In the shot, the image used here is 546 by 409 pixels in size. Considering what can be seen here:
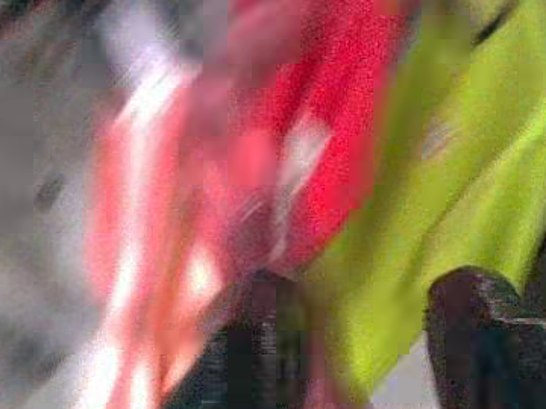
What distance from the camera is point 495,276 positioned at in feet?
0.302

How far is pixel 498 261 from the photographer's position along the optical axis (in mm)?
529

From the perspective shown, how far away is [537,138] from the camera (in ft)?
1.512

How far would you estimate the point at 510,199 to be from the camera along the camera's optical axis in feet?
1.617

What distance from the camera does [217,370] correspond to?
0.069 metres

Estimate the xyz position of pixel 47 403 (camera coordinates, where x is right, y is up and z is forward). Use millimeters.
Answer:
(-310, -276, 847)

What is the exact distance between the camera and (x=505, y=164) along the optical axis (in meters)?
0.481

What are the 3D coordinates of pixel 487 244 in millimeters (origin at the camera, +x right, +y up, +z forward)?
(187, -35, 518)

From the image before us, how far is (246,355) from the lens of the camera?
0.071 m

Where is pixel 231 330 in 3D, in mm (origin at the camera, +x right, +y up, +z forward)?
(-5, -16, 76)

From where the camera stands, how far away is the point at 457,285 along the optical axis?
0.092 m

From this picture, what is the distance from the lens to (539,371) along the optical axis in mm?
64
